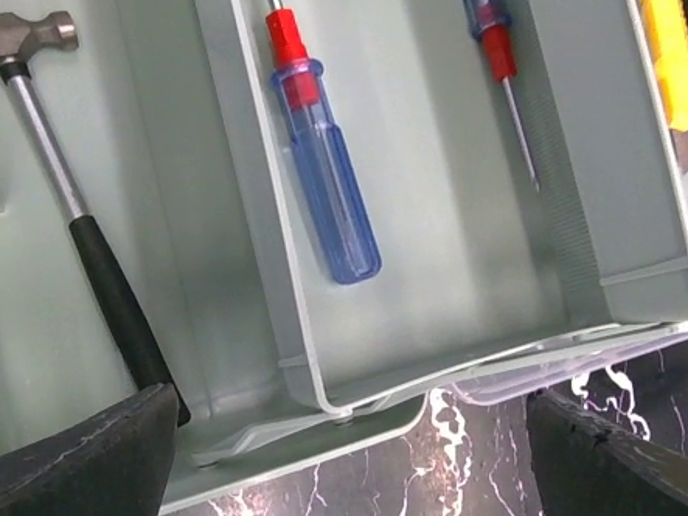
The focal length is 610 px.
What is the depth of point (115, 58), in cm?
36.1
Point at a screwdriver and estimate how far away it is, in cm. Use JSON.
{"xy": [334, 201], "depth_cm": 25.6}
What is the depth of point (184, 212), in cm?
36.7
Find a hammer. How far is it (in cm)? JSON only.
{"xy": [6, 38], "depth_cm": 32.2}
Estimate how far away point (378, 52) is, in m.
0.291
